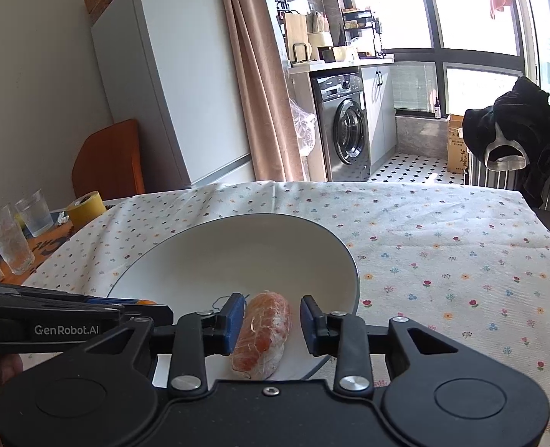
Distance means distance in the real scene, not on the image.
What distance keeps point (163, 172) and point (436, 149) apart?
2.35m

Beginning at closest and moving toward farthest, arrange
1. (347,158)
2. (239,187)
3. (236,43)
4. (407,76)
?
(239,187), (236,43), (347,158), (407,76)

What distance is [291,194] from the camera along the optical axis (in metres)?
0.41

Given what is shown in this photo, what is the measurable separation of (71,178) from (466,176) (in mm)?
1764

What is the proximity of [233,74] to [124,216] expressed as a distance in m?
0.85

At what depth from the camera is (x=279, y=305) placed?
19.2 cm

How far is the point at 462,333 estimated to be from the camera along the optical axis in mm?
162

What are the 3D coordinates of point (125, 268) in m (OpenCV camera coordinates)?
(-0.188, 0.055, 0.323)

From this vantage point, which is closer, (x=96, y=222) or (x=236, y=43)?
(x=96, y=222)

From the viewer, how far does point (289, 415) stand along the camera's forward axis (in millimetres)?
46

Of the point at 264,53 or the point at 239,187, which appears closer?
the point at 239,187

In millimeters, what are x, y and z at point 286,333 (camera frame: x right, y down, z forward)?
(8, 72, 178)

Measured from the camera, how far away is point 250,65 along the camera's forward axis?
1047mm

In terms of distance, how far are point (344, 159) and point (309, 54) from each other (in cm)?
69.8

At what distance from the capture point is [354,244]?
28.1 centimetres

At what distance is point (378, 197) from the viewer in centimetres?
35.7

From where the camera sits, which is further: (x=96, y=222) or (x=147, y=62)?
(x=147, y=62)

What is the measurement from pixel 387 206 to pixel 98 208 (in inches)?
20.04

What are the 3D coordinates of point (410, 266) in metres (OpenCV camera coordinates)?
(0.122, 0.038, 0.236)

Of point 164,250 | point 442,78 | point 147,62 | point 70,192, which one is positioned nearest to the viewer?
point 164,250

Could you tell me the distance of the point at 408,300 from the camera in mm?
204

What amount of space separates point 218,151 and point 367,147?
1312 millimetres

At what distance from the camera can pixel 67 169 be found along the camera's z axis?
1.06m
